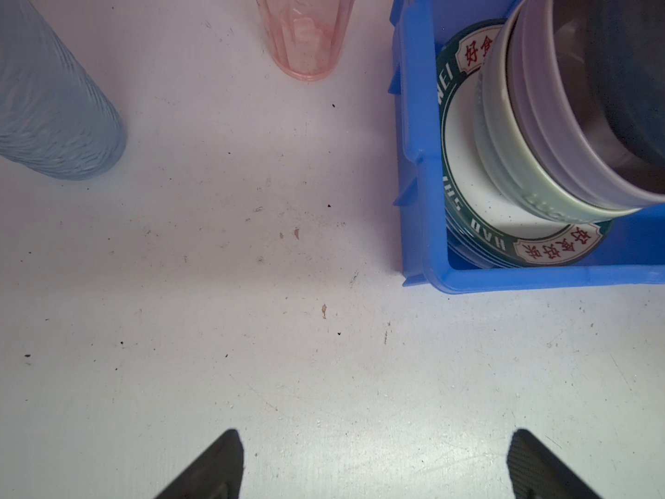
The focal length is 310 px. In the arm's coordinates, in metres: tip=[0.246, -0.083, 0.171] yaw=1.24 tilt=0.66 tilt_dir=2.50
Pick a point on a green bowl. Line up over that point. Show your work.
Green bowl: at (502, 144)
Spot straight below the gripper: (326, 372)
Offset right in the picture ~ 0.100 m
Offset up in the picture ~ 0.141 m
Picture right, in the arm's axes = (cos(yaw), sin(yaw)) = (cos(1.24), sin(1.24)) = (0.325, 0.946)
Picture up, in the arm's axes = (-sin(yaw), cos(yaw)) = (-0.946, 0.325)
Move = offset right * picture right + offset up * picture up = 0.100 * (0.325, 0.946) + 0.141 * (-0.946, 0.325) = (-0.101, 0.140) m
New position = tip + move = (0.246, -0.083) + (-0.101, 0.140) = (0.145, 0.057) m
Length of the move = sqrt((-0.101)**2 + 0.140**2) = 0.173 m
Already lined up (within 0.02 m)? 0.173 >= 0.02, so no
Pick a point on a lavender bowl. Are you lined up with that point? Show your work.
Lavender bowl: at (551, 121)
Spot straight below the gripper: (326, 372)
Offset right in the picture ~ 0.105 m
Offset up in the picture ~ 0.137 m
Picture right, in the arm's axes = (cos(yaw), sin(yaw)) = (cos(1.24), sin(1.24)) = (0.325, 0.946)
Picture up, in the arm's axes = (-sin(yaw), cos(yaw)) = (-0.946, 0.325)
Move = offset right * picture right + offset up * picture up = 0.105 * (0.325, 0.946) + 0.137 * (-0.946, 0.325) = (-0.095, 0.144) m
New position = tip + move = (0.246, -0.083) + (-0.095, 0.144) = (0.151, 0.061) m
Length of the move = sqrt((-0.095)**2 + 0.144**2) = 0.173 m
Lined up (within 0.02 m)? 0.173 >= 0.02, so no
